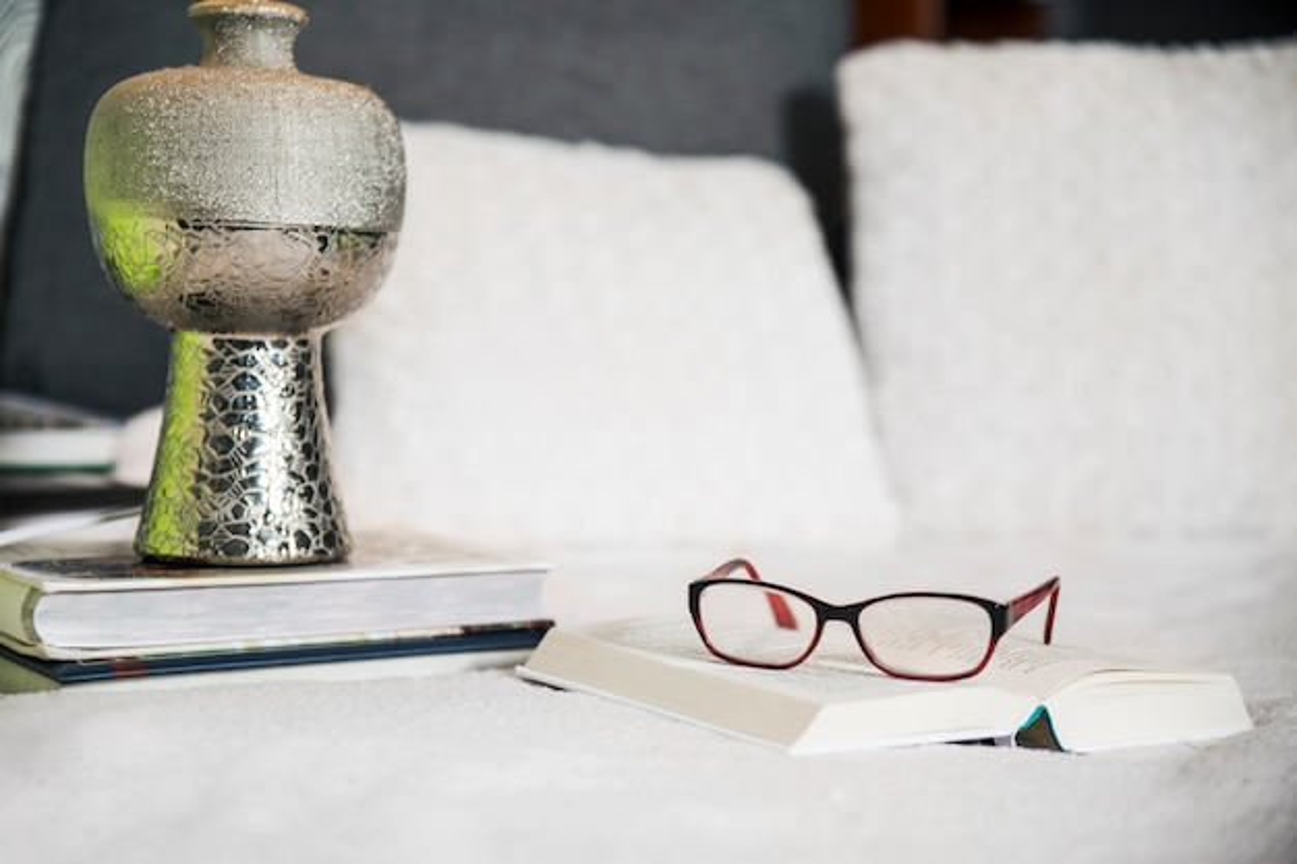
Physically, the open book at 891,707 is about 26.9 cm in length.
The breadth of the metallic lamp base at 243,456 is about 9.2 cm.
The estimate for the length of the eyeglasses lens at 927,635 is 5.1 cm.
